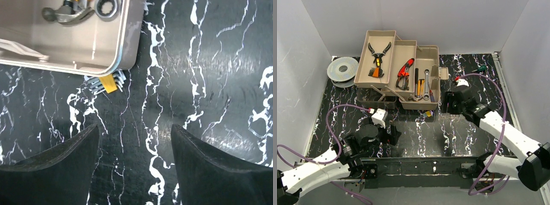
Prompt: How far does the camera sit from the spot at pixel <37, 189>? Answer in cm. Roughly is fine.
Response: 6

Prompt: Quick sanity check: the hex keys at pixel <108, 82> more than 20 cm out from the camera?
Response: Yes

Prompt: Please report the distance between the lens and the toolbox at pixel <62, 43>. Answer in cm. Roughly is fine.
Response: 30

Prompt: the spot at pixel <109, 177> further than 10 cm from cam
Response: Yes

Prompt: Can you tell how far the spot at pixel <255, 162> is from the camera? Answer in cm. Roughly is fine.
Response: 25

